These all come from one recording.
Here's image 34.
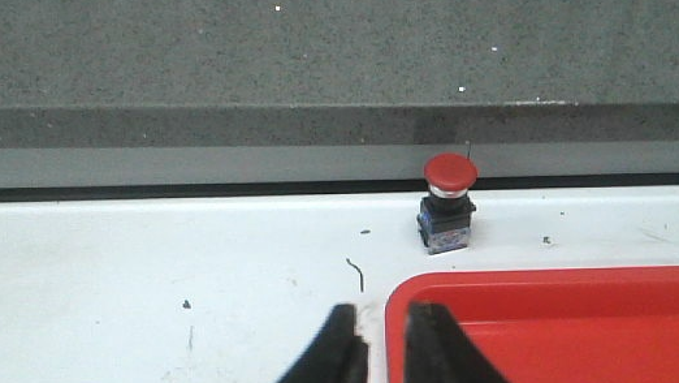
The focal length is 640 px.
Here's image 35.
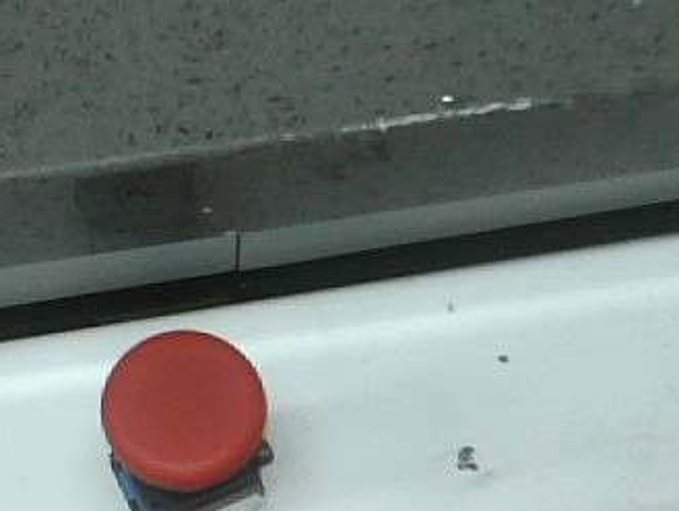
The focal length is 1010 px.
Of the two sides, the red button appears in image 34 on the right.
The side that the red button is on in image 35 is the left.
